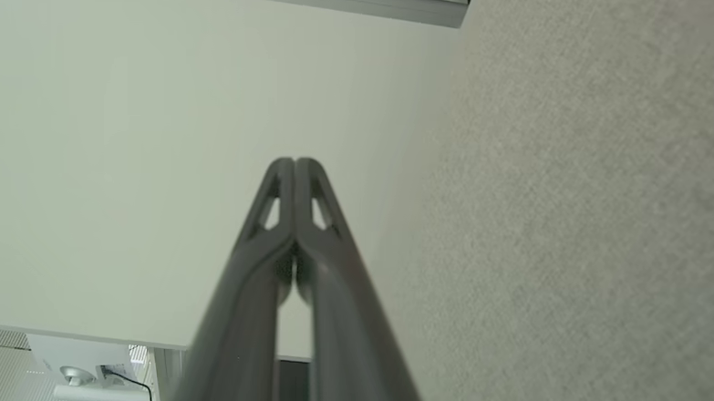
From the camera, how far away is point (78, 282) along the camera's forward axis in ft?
3.27

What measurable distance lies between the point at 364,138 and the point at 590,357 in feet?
2.06

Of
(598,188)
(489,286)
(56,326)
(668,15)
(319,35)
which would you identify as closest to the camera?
(668,15)

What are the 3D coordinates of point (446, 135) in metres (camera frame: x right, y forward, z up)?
(0.072, 0.372, 0.055)

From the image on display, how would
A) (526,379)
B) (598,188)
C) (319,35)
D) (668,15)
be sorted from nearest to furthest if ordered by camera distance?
(668,15) < (598,188) < (526,379) < (319,35)

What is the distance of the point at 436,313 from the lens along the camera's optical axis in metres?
0.35

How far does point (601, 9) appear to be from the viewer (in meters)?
0.20

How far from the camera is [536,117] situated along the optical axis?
24.6 cm

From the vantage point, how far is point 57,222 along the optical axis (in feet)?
2.85

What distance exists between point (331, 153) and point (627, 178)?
64.8 cm

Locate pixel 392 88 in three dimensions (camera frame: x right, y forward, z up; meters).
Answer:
(0.059, 0.735, 0.187)

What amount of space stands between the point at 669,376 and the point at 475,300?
0.422 feet

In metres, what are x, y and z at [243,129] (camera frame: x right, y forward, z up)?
(-0.200, 0.759, 0.125)

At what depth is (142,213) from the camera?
0.87 metres

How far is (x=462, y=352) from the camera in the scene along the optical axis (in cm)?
30.3

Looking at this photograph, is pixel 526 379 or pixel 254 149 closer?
pixel 526 379

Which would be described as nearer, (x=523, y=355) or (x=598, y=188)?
(x=598, y=188)

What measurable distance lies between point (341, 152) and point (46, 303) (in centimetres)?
84.5

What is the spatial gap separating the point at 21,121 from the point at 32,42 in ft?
0.54

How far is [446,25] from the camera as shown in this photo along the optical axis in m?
0.67

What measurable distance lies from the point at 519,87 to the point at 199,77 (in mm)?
559

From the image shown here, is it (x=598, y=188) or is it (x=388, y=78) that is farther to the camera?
(x=388, y=78)

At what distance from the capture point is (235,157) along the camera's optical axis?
79.9cm
